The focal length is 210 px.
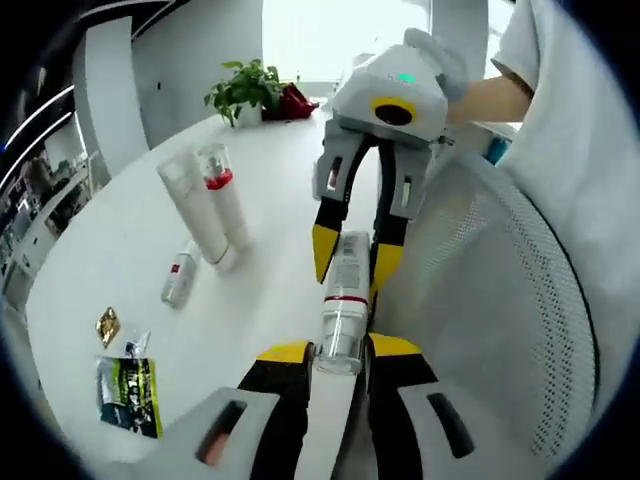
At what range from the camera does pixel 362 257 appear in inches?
5.99

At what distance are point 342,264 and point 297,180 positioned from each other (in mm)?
379

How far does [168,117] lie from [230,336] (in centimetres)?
349.9

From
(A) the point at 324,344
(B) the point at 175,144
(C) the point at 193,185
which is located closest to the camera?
(A) the point at 324,344

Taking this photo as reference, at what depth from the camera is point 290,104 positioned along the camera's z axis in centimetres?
86.7

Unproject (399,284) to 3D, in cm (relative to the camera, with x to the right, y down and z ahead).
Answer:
(10.8, 6.4, 28.7)

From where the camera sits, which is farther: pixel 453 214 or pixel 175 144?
pixel 175 144

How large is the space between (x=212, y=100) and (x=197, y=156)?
88.7 centimetres

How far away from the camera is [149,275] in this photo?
27.9cm

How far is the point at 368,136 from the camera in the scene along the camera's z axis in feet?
0.49

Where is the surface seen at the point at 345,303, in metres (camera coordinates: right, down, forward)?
(0.012, 0.037, 0.120)

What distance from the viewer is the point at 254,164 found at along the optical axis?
21.73 inches

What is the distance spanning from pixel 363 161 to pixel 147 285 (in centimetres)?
59.2

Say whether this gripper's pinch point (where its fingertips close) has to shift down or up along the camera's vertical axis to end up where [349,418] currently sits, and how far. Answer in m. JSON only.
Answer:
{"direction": "down", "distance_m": 0.140}

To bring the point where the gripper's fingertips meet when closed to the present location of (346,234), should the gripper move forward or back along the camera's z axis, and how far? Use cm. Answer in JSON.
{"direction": "forward", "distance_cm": 4.7}

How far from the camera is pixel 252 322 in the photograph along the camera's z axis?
0.24 metres

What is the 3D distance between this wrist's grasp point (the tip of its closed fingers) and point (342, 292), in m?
0.02

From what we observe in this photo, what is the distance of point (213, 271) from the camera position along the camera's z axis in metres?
0.30

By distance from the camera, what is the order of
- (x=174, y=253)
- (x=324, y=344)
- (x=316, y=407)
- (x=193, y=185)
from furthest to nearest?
(x=174, y=253), (x=193, y=185), (x=316, y=407), (x=324, y=344)

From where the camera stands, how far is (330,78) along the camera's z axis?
1804mm

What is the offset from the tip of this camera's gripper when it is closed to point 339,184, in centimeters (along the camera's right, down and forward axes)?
(1.4, -9.2, 3.3)

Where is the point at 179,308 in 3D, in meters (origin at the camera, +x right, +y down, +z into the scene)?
(-0.212, 0.101, 0.245)

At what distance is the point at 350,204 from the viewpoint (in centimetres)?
41.7

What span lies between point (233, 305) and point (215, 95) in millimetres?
977

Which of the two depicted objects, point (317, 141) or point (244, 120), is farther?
point (244, 120)

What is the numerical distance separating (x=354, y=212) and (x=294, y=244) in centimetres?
13.5

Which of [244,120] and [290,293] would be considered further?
[244,120]
